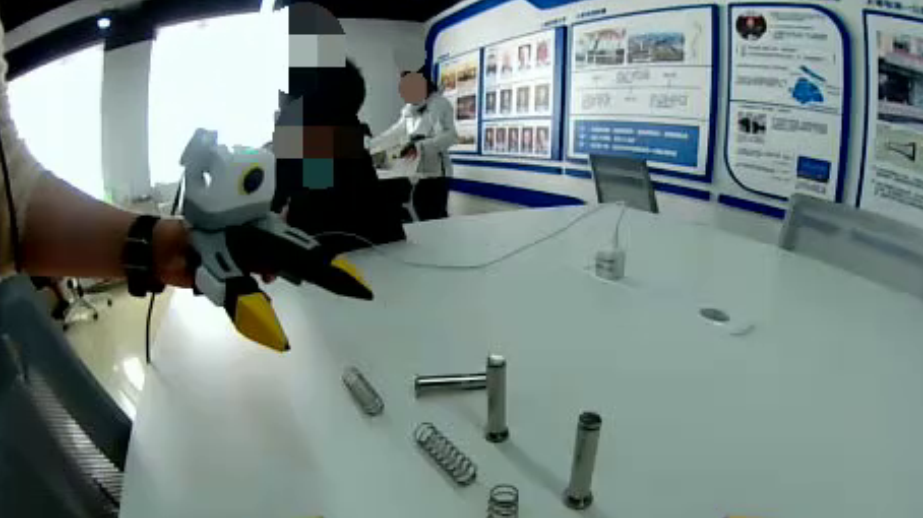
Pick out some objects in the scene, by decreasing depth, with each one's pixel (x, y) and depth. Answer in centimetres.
- white poster board: [456, 76]; 377.8 cm
- white poster board: [521, 76]; 305.9 cm
- white poster board: [641, 84]; 226.0 cm
- grey mesh chair: [617, 179]; 209.5 cm
- white poster board: [787, 72]; 153.7 cm
- metal pin: [423, 384]; 31.7 cm
- metal spring: [352, 378]; 31.3 cm
- metal pin: [497, 429]; 26.8 cm
- metal spring: [446, 454]; 24.5 cm
- metal pin: [578, 494]; 21.7 cm

